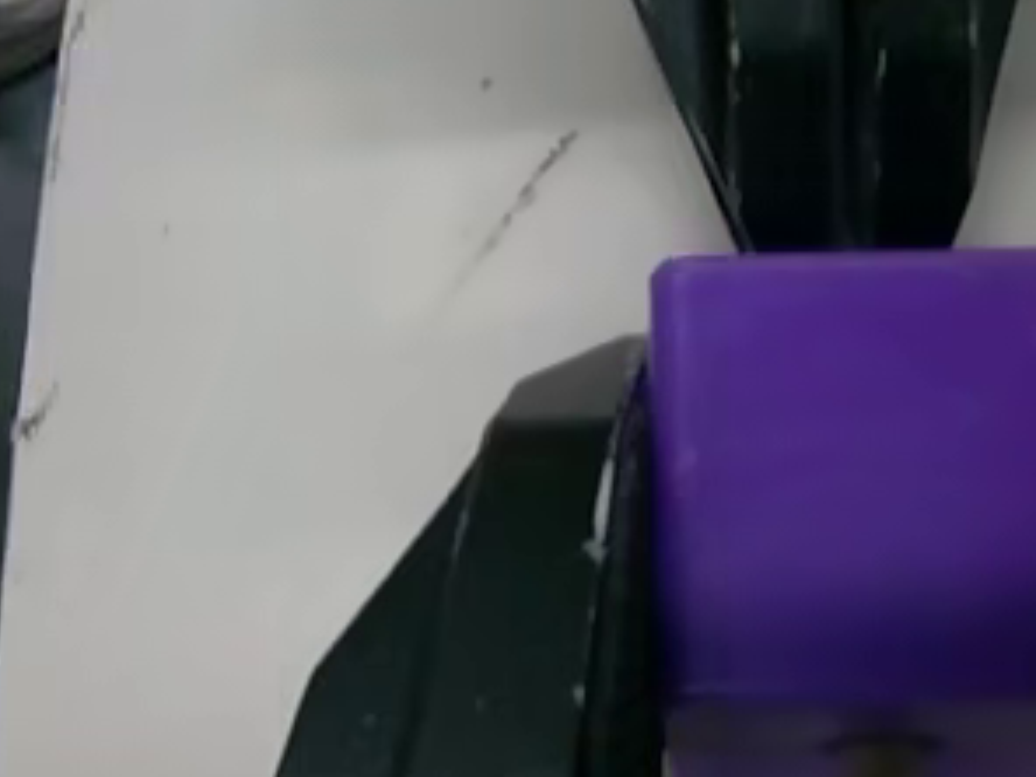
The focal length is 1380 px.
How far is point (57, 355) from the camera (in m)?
0.11
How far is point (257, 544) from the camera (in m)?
0.11
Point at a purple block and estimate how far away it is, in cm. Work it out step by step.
Position in the image: (880, 428)
Edge pixels: (882, 252), (897, 734)
Size in the image = √((897 − 882)² + (734 − 252)²) = 482 px
True size ≈ 2.8 cm
Depth = focal length × true size ÷ size in the image = 1380 × 2.8 ÷ 482 = 8.0 cm
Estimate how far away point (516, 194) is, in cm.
12.1
